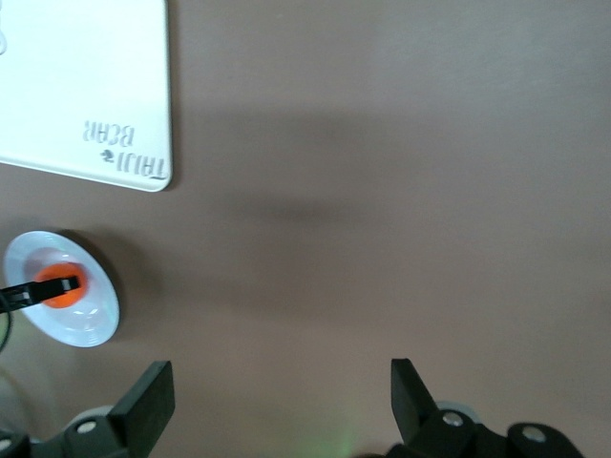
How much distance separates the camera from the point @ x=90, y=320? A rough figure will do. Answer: Roughly 25 inches
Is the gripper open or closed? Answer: The gripper is open.
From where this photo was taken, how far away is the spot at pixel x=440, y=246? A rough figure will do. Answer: Roughly 18 inches
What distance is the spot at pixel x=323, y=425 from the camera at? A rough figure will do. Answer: Roughly 24 inches
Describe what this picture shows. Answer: Two black gripper fingers reach over a plain brownish-grey surface, with a white round dish holding something orange at the left and a white flat object with grey lettering at the top left.
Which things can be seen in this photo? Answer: Gripper fingers, a white board with lettering, a white round dish, an orange object, a black strip
